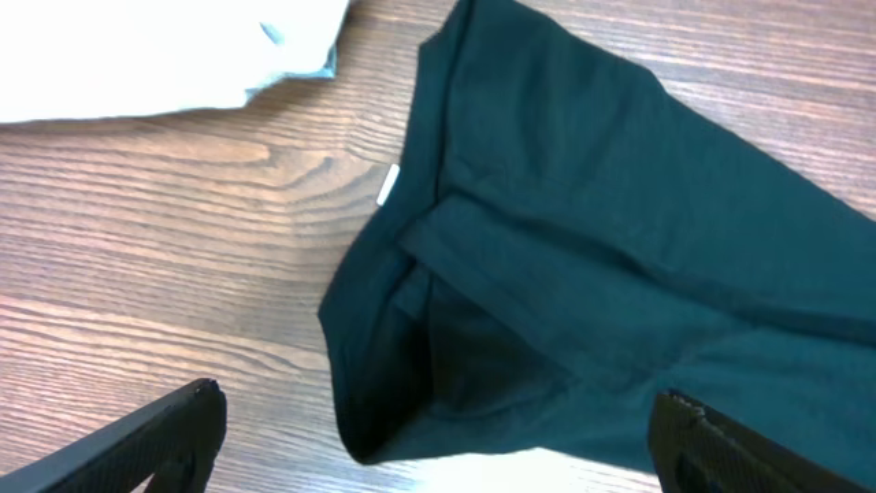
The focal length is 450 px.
> hmm, the black garment @ column 597, row 260... left of my hand or right?
right
> Please say if the small white label is on the left or right of the tool.
left
> find the forward offset of the black garment @ column 597, row 260 from the fingertips along the approach axis
Report lengths in cm. Number only.
17.2
